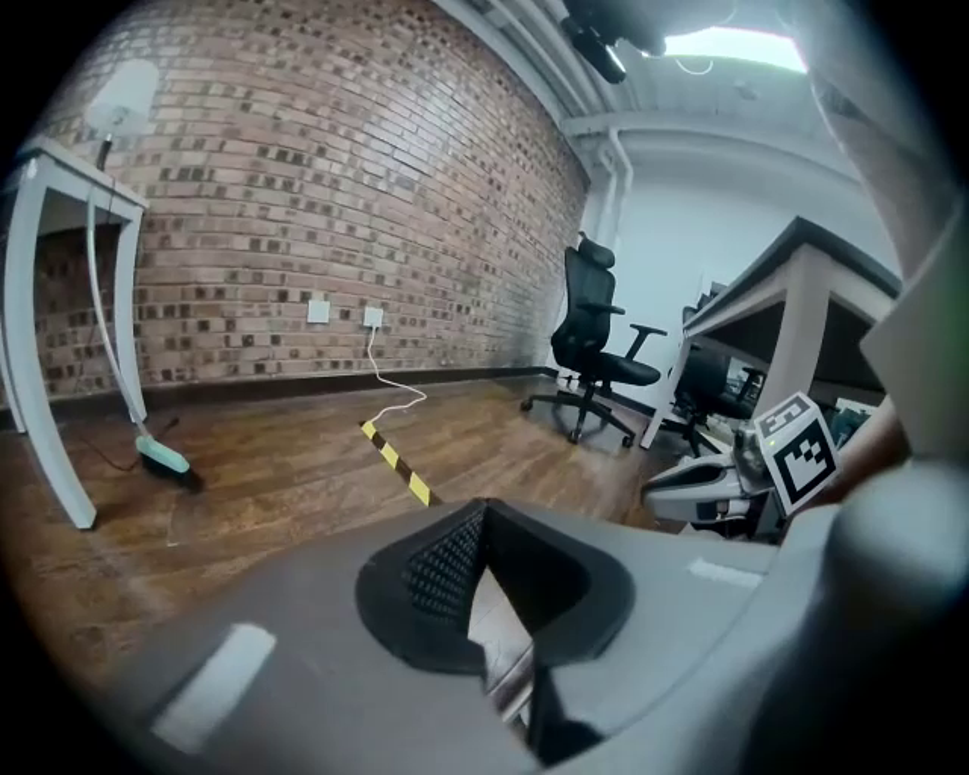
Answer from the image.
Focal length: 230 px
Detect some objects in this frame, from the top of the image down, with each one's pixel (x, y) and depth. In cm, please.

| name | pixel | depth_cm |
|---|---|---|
| white wall socket | [318, 311] | 81.6 |
| white wall socket | [373, 317] | 100.9 |
| black office chair | [579, 344] | 118.1 |

